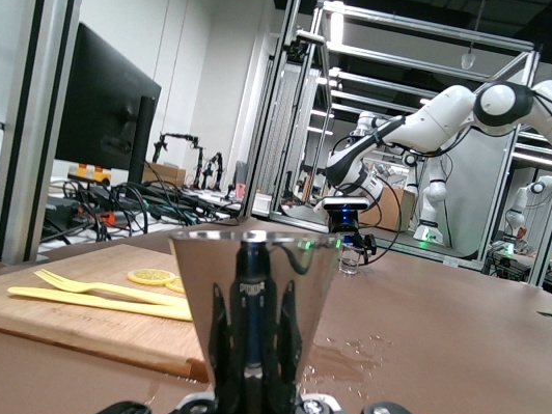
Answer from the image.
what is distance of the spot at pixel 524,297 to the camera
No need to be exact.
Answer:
115 centimeters
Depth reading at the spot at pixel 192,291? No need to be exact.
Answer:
10 centimeters
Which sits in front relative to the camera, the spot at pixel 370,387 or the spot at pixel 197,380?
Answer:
the spot at pixel 197,380
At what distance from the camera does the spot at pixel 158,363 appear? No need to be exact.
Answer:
31 centimeters
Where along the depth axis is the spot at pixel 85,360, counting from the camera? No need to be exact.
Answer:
31 centimeters
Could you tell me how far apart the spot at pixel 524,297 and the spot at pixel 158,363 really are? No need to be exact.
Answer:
119 centimeters
